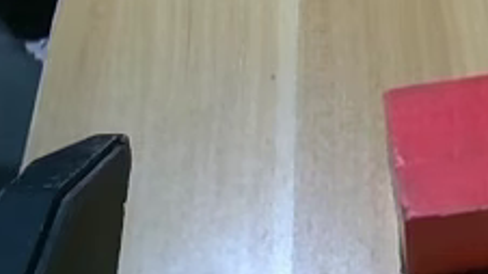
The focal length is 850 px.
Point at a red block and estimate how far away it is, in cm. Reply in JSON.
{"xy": [478, 186], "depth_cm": 21.2}
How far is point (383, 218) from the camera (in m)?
0.25
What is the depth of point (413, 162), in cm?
21.8
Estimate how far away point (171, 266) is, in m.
0.25
